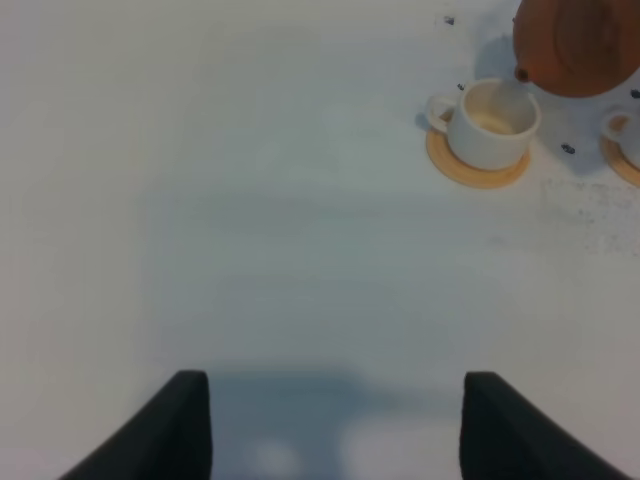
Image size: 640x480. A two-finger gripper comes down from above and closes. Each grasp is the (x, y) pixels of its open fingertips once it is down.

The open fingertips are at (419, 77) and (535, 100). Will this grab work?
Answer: No

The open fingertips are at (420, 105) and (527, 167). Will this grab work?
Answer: Yes

